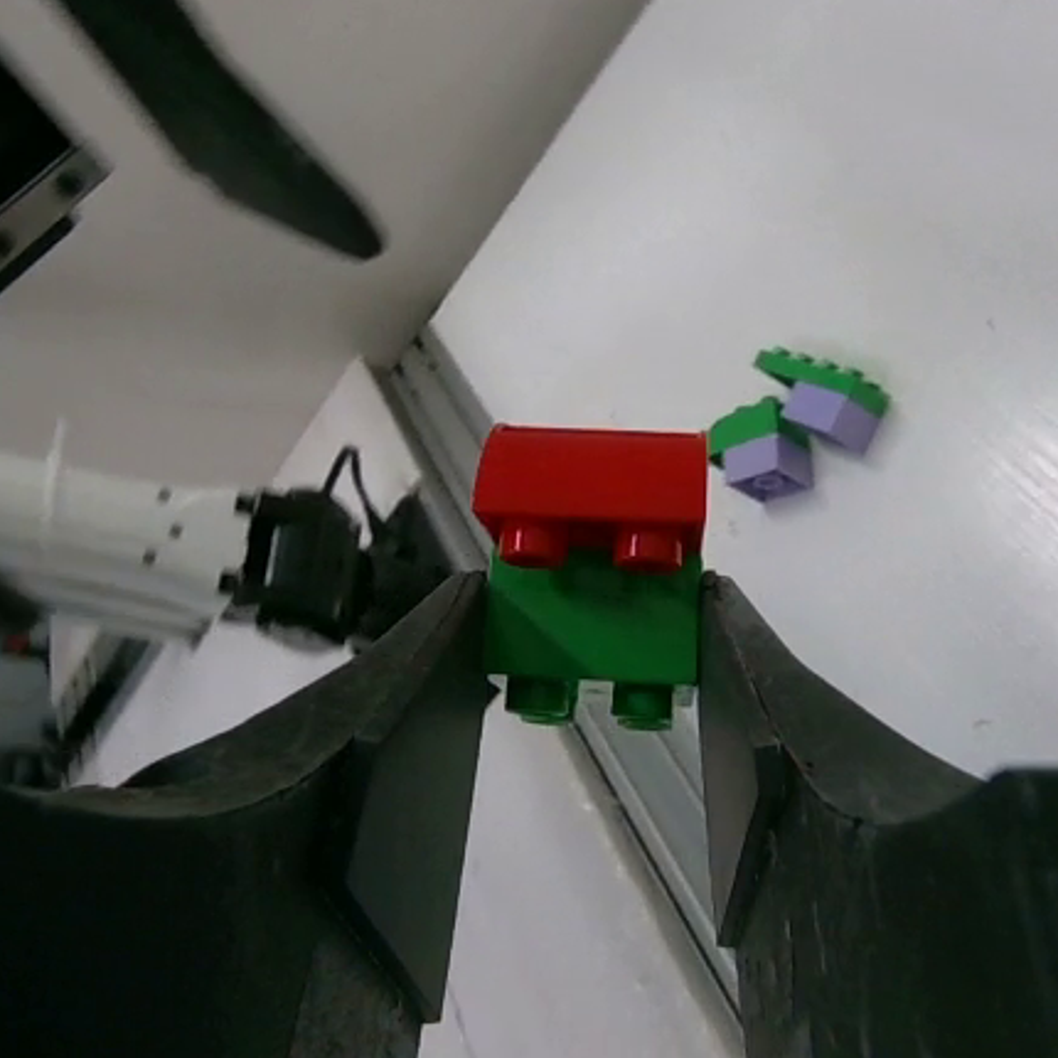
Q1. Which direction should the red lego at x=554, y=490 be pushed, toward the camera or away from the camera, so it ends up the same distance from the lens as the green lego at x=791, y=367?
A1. away from the camera

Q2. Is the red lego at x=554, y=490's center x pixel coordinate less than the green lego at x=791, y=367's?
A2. yes

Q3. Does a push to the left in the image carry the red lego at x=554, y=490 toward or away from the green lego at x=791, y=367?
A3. away from

